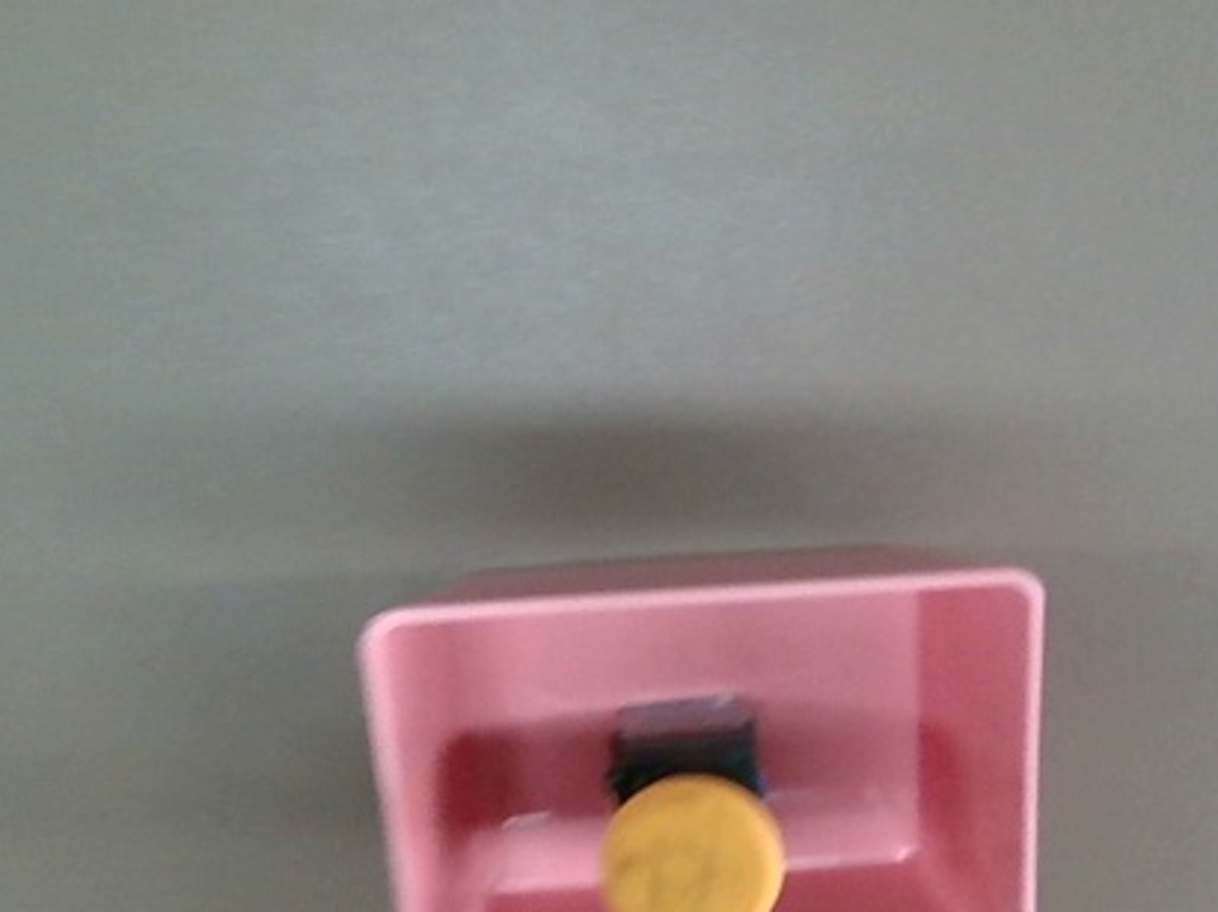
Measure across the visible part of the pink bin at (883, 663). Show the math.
Actual span: about 14.2 cm
Opposite edges: (388, 829), (1033, 778)
Span in pixels = sqrt((1033 - 388)^2 + (829 - 778)^2) = 647 px
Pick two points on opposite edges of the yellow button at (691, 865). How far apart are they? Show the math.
Actual span: about 3.7 cm
Opposite edges: (604, 865), (782, 865)
Span in pixels = 782 - 604 = 178 px
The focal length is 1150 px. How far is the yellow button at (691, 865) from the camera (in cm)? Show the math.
Depth = focal length * actual span / span in pixels = 1150 * 3.7 / 178 = 23.9 cm
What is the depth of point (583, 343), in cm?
29.5
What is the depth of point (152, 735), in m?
0.308
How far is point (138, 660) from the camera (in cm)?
30.3
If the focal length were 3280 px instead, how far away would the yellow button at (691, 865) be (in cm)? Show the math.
Depth = focal length * actual span / span in pixels = 3280 * 3.7 / 178 = 68.2 cm
